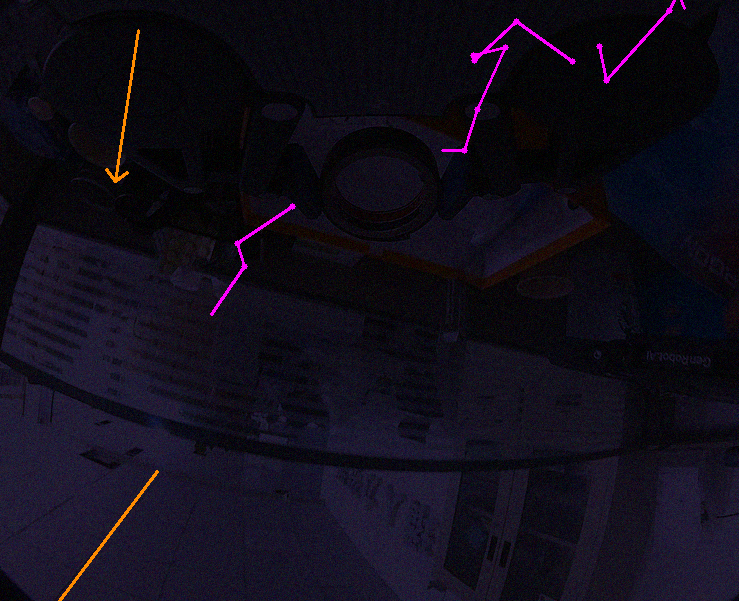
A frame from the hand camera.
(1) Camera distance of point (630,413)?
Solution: 713 mm, roughly.
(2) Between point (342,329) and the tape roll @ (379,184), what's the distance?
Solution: approx 199 mm
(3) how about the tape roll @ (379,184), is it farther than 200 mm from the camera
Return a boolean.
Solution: True
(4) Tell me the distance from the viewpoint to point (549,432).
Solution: Its depth is about 572 mm.
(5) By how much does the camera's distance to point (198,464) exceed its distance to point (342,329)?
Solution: Roughly 3467 mm farther from the camera.
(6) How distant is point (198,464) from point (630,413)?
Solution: About 5032 mm apart.
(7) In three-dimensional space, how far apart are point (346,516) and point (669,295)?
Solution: The distance is about 4005 mm.
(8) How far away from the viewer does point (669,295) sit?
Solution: Its depth is about 442 mm.
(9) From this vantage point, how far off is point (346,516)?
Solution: The depth is 3378 mm.
